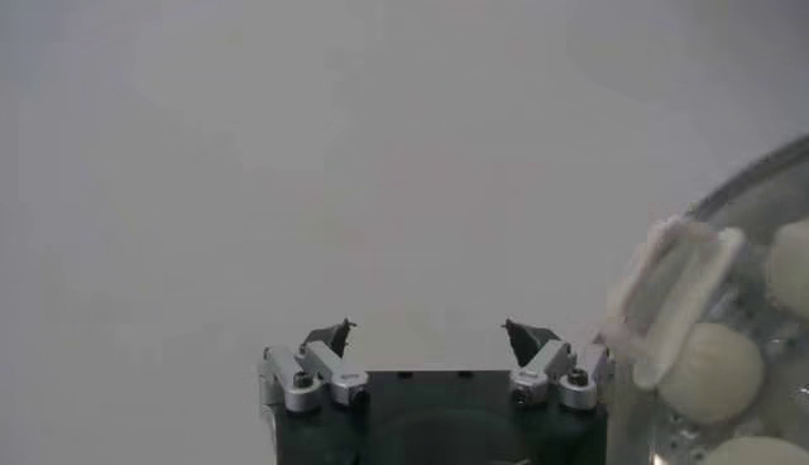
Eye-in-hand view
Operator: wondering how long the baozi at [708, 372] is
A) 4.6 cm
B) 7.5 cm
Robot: B)
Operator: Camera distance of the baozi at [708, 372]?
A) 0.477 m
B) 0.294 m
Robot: B)
